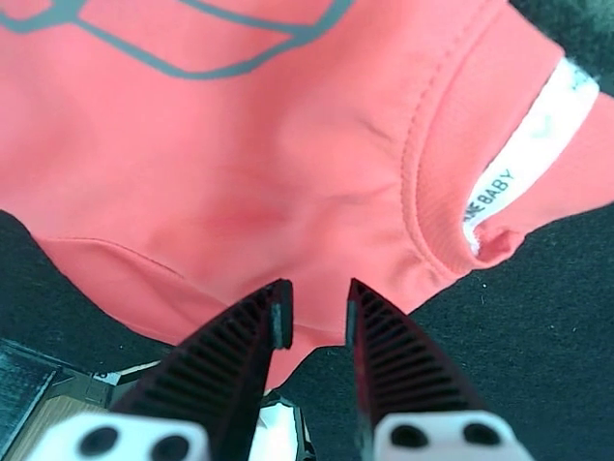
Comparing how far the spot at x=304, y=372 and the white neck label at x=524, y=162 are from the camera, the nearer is the white neck label at x=524, y=162.
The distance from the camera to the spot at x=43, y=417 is 10.6 inches.
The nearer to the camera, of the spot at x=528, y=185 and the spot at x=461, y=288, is the spot at x=528, y=185.
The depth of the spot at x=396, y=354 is 3.9 inches.
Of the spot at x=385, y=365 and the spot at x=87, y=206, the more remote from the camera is the spot at x=87, y=206.
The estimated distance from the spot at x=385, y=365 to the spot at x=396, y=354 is 0.2 inches.
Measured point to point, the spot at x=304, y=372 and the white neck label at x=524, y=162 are 6.6 inches apart.
